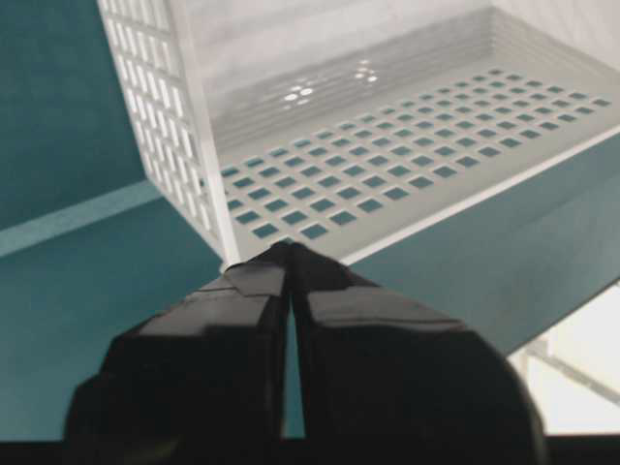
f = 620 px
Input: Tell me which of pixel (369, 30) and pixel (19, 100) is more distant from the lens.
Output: pixel (369, 30)
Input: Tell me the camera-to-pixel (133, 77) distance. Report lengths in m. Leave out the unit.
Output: 0.271
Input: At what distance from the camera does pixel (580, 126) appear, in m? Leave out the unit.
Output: 0.323
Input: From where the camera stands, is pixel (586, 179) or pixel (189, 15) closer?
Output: pixel (189, 15)
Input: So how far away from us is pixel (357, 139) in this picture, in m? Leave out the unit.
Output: 0.338
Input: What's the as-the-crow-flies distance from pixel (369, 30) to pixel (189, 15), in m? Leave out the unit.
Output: 0.115
